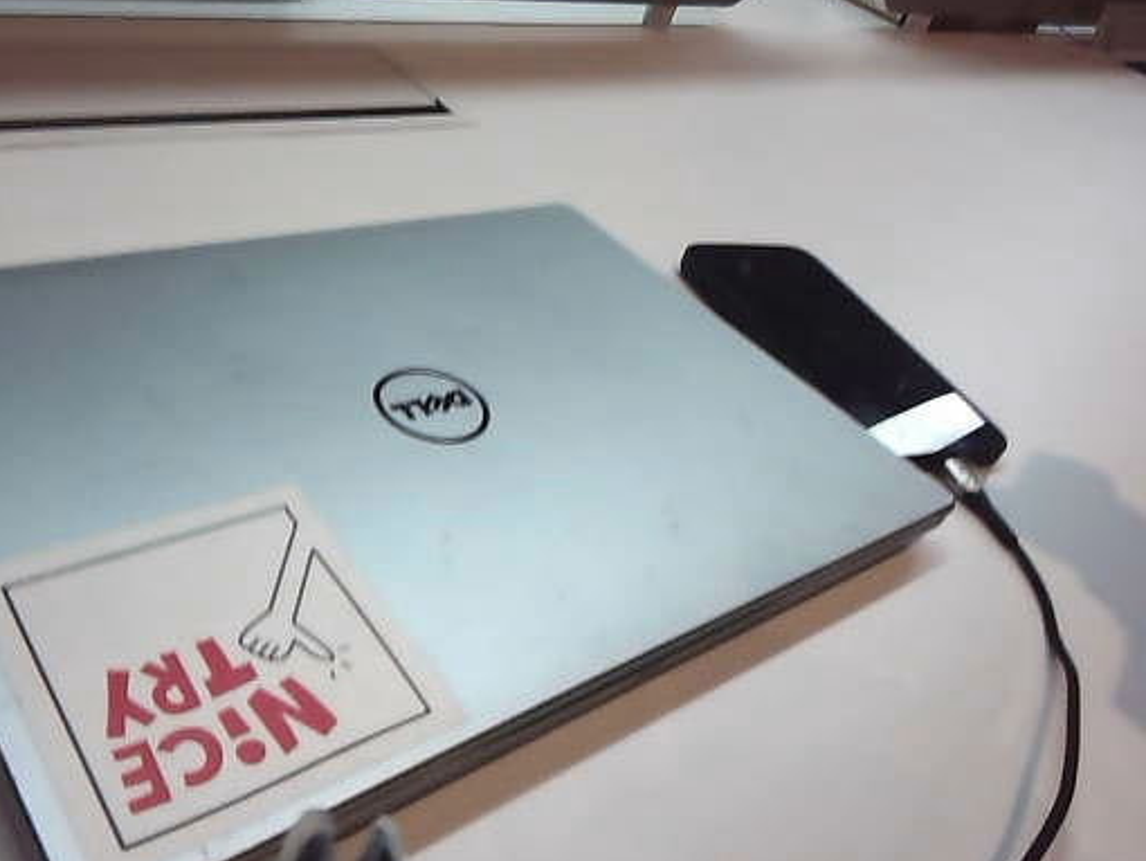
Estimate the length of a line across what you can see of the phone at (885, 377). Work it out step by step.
True size: about 17.1 cm
Edges: (711, 243), (994, 462)
Apparent size = sqrt((994 - 711)^2 + (462 - 243)^2) = 358 px
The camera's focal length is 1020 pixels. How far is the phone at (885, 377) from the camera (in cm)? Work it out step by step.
Depth = focal length * true size / apparent size = 1020 * 17.1 / 358 = 48.7 cm
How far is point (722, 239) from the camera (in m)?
0.556
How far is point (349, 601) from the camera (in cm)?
26.8
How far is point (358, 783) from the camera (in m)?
0.227
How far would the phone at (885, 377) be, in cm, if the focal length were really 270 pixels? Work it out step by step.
Depth = focal length * true size / apparent size = 270 * 17.1 / 358 = 12.9 cm
